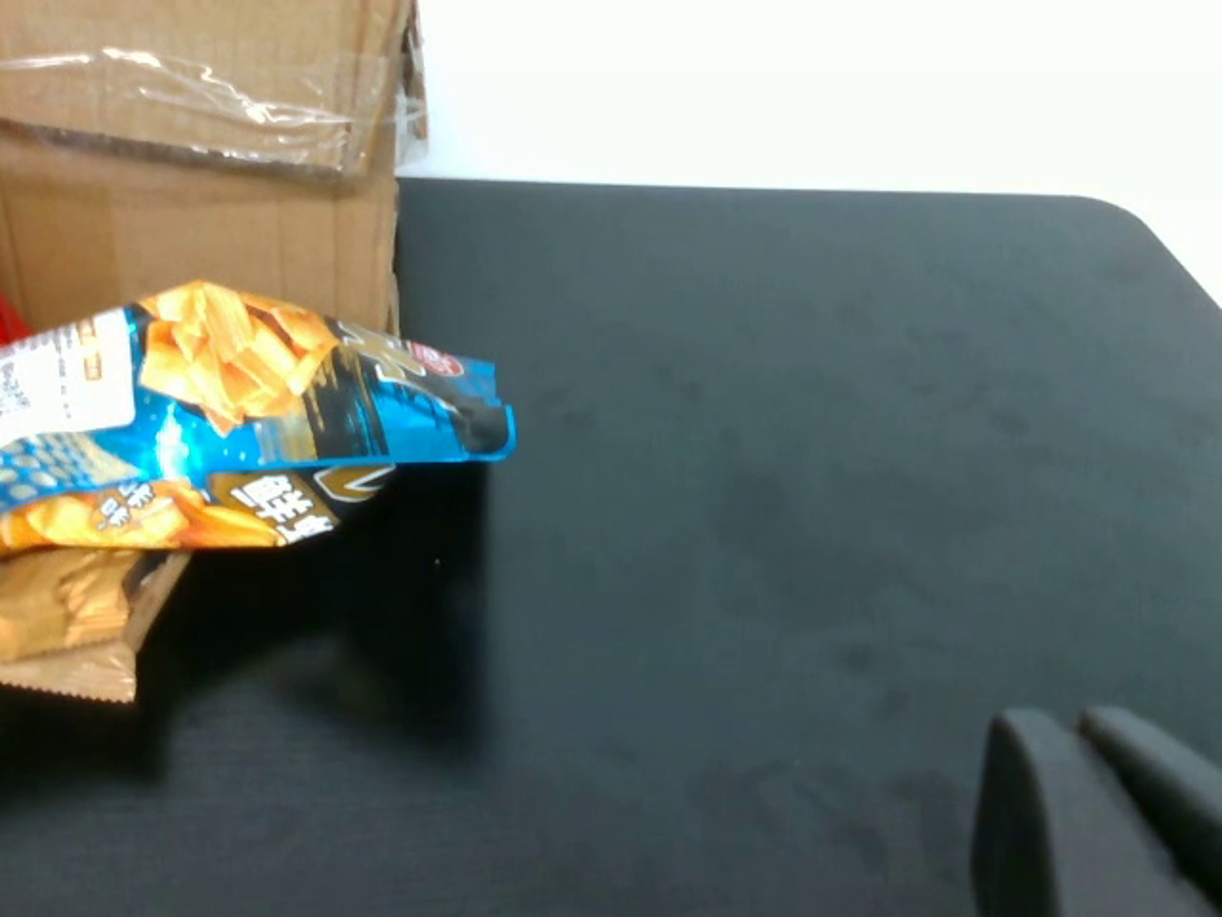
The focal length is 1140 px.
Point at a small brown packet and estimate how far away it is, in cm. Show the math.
Pixel: (104, 600)
Edges: (90, 697), (94, 550)
Span in pixels = sqrt((94 - 90)^2 + (697 - 550)^2) = 147 px
Actual span: about 4.3 cm
Depth = focal length * actual span / span in pixels = 1140 * 4.3 / 147 = 33.3 cm
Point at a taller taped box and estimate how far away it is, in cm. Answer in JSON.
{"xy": [188, 138], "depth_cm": 33.3}
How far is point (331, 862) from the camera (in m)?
0.318
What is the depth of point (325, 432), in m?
0.328
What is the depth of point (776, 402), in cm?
49.5
